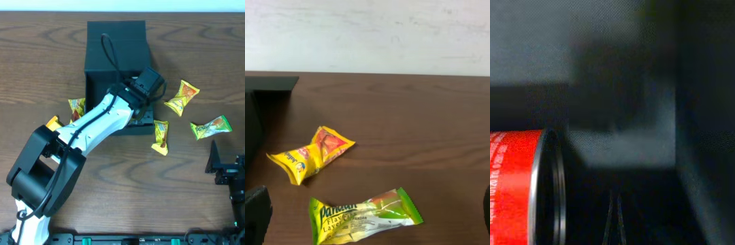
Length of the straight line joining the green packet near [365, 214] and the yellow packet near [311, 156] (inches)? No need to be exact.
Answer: 4 inches
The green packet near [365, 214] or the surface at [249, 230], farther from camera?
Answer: The green packet near [365, 214]
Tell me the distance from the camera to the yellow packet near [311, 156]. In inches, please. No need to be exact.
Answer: 12 inches
